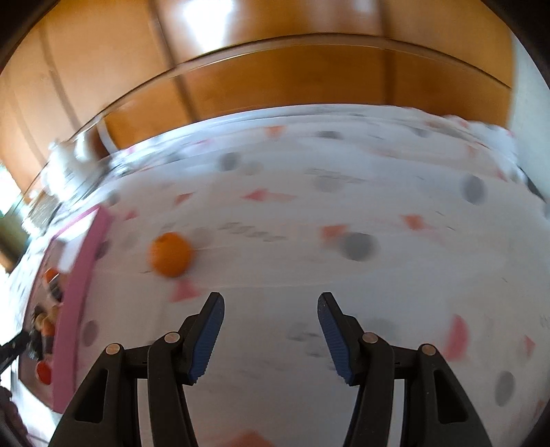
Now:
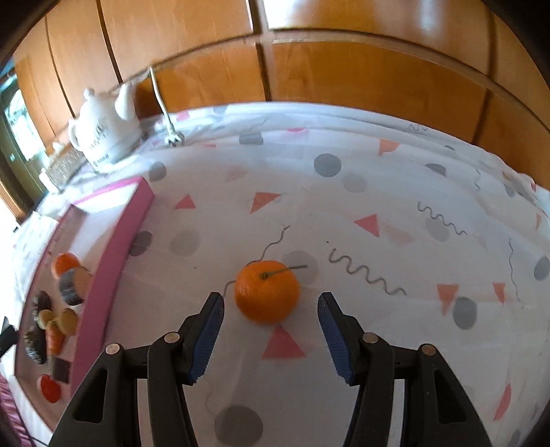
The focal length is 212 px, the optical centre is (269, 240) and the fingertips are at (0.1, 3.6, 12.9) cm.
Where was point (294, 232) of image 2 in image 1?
[200, 215]
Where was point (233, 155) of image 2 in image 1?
[162, 172]
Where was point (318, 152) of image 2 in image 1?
[222, 154]
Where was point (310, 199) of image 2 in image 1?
[214, 190]
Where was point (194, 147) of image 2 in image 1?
[135, 173]
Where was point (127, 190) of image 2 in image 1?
[90, 216]
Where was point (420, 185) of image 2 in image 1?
[313, 153]
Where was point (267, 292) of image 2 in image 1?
[165, 252]
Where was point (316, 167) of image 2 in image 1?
[219, 166]
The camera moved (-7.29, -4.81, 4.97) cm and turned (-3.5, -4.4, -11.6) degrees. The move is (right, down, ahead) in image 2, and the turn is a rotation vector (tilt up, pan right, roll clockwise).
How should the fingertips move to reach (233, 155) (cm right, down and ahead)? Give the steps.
In image 1: (162, 172)
Lens distortion: too large to triangulate
Depth by eye ~ 23.6 cm
Right of the camera ~ -4.3 cm
Down from the camera ~ -10.1 cm
Offset = (right, down, depth) - fingertips = (-4.3, -10.1, 23.6) - (0.1, 3.6, 12.9) = (-4.4, -13.7, 10.7) cm
Between the fingers? no
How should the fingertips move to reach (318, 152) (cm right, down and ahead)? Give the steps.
In image 1: (222, 154)
Lens distortion: too large to triangulate
Depth by eye ~ 22.0 cm
Right of the camera ~ 5.5 cm
Down from the camera ~ -9.9 cm
Offset = (right, down, depth) - fingertips = (5.5, -9.9, 22.0) - (0.1, 3.6, 12.9) = (5.4, -13.5, 9.1) cm
Between the fingers? no
